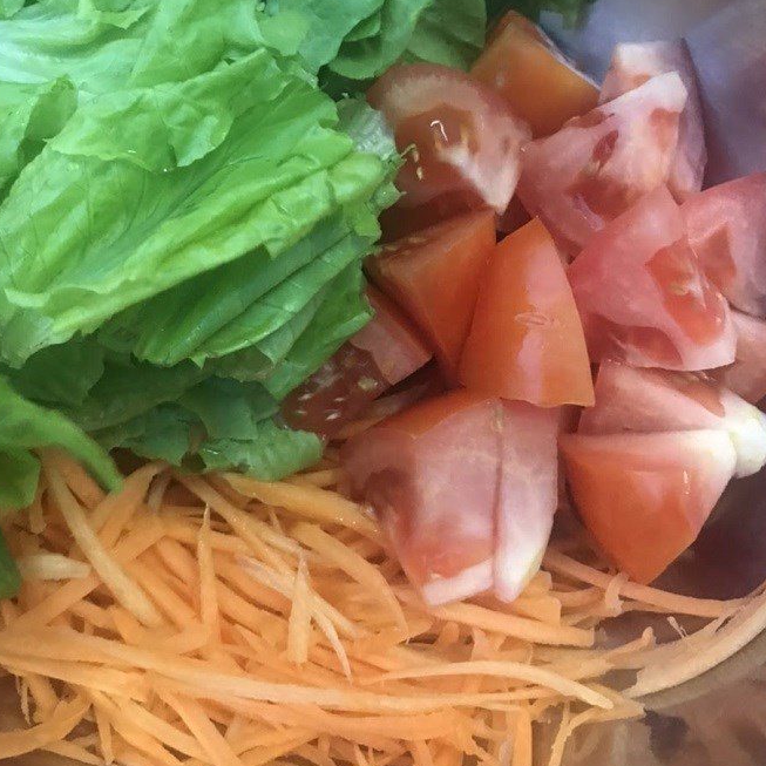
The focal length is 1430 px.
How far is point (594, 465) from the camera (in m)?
0.306
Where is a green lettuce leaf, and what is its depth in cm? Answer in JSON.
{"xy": [170, 203], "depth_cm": 25.7}
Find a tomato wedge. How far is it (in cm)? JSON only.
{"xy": [434, 489], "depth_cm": 30.1}
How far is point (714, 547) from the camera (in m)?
0.319
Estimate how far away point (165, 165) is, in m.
0.253
